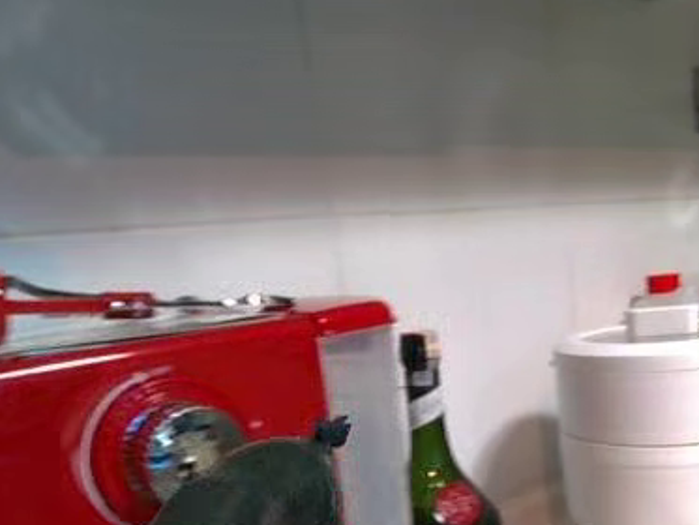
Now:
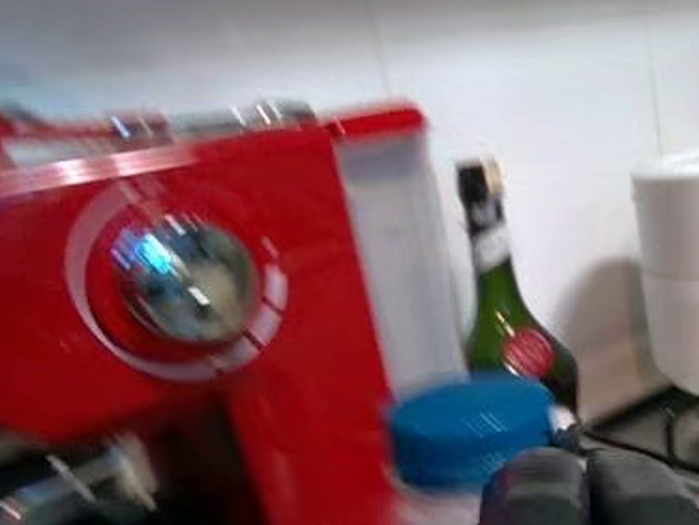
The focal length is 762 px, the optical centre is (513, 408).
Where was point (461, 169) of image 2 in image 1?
[404, 336]
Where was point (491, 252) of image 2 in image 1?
[427, 412]
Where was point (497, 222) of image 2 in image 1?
[434, 385]
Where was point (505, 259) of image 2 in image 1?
[437, 417]
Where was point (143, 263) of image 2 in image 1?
[144, 436]
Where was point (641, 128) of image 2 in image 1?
[557, 300]
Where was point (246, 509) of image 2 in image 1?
out of view
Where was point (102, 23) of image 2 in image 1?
[85, 195]
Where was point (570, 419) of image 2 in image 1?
out of view
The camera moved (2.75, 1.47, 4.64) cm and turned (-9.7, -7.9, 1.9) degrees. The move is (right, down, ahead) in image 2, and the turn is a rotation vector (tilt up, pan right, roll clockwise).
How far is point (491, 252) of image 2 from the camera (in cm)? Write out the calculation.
Same point in image 1: (427, 412)
Lens distortion: small
Without the rotation = (427, 412) rotated by (9.7, 7.9, -1.9) degrees = (530, 283)
Shift in x = 530 - 491 = 39 px
Pixels from centre = 530 - 513 = 17 px
Depth = (focal length × move right - pixels from centre × move ahead) / shift = (762 × 2.75 - 17 × 4.64) / 39 = (2095.5 - 78.88) / 39 = 2016.62 / 39 = 51.7 cm
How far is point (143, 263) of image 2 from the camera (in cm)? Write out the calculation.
Same point in image 1: (144, 436)
Lens distortion: small
Without the rotation = (144, 436) rotated by (9.7, 7.9, -1.9) degrees = (263, 318)
Shift in x = 263 - 143 = 120 px
Pixels from centre = 263 - 513 = -250 px
Depth = (focal length × move right - pixels from centre × move ahead) / shift = (762 × 2.75 - (-250) × 4.64) / 120 = (2095.5 - (-1160)) / 120 = 3255.5 / 120 = 27.1 cm
